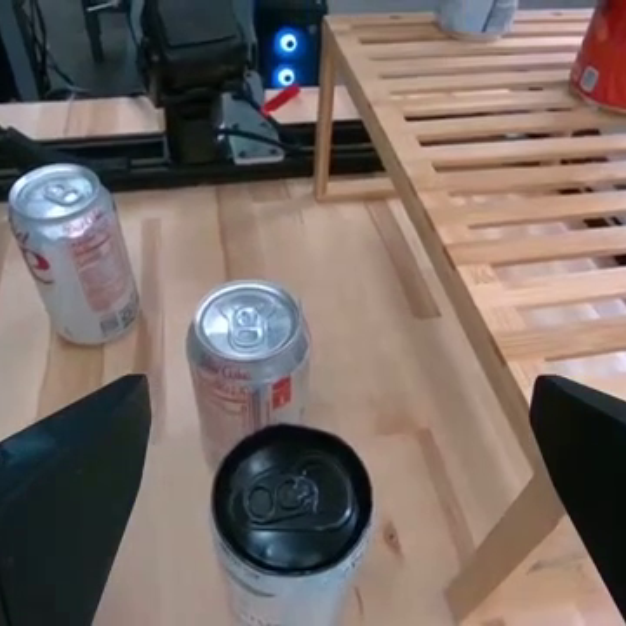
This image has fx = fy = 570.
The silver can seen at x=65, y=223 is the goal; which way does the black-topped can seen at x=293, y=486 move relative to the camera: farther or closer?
Farther
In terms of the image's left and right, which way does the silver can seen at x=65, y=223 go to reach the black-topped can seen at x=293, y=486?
Right
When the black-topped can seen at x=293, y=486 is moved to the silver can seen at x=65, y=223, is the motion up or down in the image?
Up
